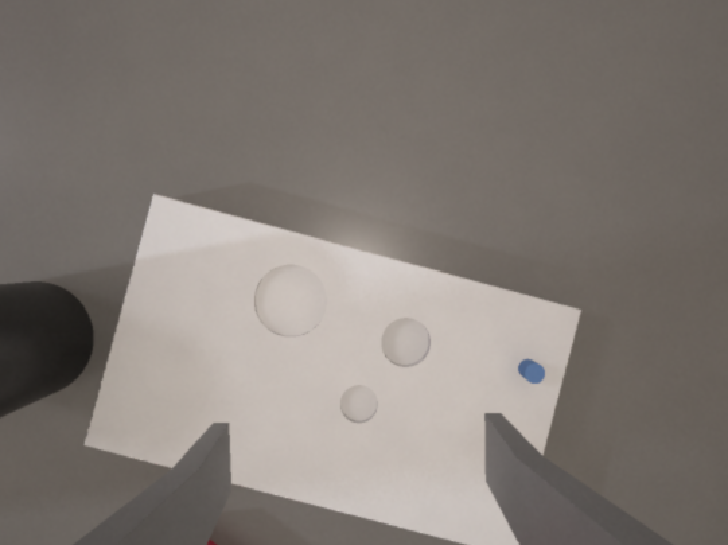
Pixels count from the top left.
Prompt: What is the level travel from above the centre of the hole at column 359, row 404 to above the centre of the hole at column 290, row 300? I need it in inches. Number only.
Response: 2.2

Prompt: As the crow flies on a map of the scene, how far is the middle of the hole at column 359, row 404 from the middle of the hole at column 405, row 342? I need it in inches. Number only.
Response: 1.4

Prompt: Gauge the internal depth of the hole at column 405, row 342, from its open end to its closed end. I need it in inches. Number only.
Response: 0.2

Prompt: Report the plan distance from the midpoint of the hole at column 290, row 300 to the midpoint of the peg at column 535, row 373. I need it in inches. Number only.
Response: 4.4

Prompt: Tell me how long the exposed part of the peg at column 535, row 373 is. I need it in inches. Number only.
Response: 0.4

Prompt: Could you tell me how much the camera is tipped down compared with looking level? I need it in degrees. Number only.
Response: 88

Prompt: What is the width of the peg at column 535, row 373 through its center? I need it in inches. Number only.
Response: 0.4

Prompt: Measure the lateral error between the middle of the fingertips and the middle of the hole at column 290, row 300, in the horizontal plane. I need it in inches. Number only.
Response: 1.9

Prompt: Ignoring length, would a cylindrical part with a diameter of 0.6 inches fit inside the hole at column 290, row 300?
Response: yes

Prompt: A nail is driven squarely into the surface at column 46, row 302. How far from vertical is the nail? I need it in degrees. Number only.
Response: 90

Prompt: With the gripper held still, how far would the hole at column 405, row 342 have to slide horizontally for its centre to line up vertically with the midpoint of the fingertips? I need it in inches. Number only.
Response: 1.1

